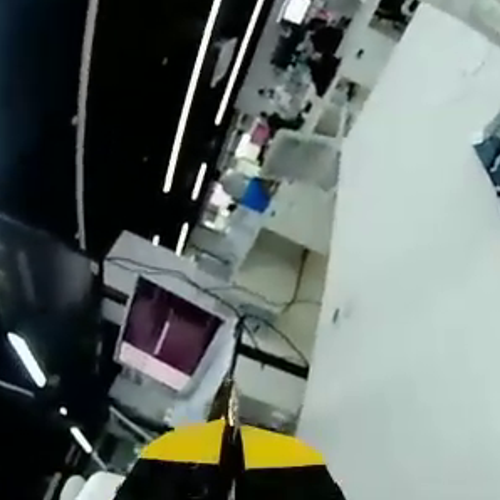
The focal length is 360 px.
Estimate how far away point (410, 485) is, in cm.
22.3
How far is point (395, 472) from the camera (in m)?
0.25
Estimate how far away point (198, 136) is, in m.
5.82
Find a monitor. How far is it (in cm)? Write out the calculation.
Pixel: (170, 333)
Edges: (124, 317), (204, 355)
Size in the image = sqrt((204 - 124)^2 + (355 - 317)^2) = 89 px
Actual size ≈ 21.6 cm
Depth = focal length * actual size / size in the image = 360 * 21.6 / 89 = 87.4 cm
